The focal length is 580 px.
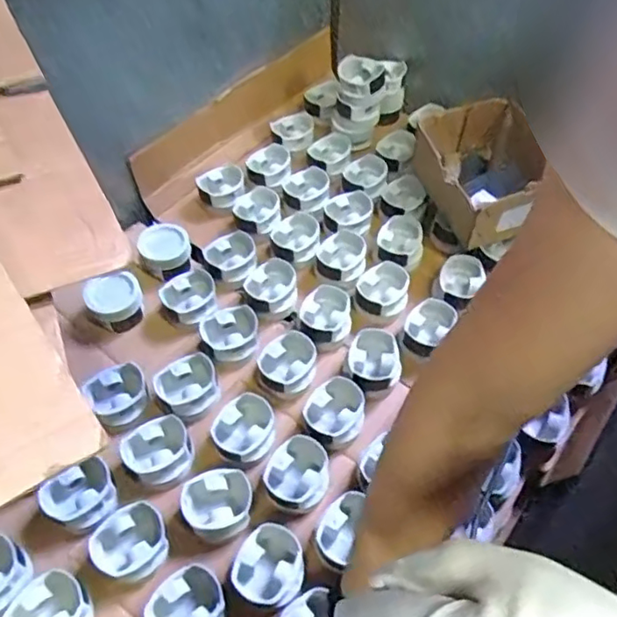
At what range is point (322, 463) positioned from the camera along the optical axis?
672 mm

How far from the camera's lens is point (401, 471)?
0.369 meters

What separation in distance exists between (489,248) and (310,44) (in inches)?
20.49

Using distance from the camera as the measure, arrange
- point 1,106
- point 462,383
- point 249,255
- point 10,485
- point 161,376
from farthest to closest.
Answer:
point 249,255 → point 161,376 → point 1,106 → point 462,383 → point 10,485

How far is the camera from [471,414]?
0.363m

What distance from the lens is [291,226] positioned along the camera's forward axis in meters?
0.879

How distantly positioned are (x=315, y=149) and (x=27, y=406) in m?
0.746

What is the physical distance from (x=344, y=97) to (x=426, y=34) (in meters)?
0.182

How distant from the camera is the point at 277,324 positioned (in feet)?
2.682

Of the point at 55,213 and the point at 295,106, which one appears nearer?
the point at 55,213

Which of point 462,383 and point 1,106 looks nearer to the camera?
point 462,383

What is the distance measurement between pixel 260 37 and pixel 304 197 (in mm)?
375

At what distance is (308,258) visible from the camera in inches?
33.80

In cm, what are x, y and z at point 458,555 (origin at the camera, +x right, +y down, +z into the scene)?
(6.5, 10.7, 25.1)

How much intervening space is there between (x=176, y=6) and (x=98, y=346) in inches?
20.46

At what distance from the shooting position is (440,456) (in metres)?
0.371

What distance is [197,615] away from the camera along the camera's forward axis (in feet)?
1.858

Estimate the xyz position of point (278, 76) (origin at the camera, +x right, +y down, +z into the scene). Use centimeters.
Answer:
(-5.6, -42.9, 106.8)

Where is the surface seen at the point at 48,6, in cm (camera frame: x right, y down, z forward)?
(-30.0, -34.9, 66.6)

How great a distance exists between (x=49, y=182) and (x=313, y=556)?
1.542ft

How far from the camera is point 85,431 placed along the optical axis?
324 millimetres

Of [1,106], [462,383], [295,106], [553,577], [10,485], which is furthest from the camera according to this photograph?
[295,106]

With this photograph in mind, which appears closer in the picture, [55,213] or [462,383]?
[462,383]
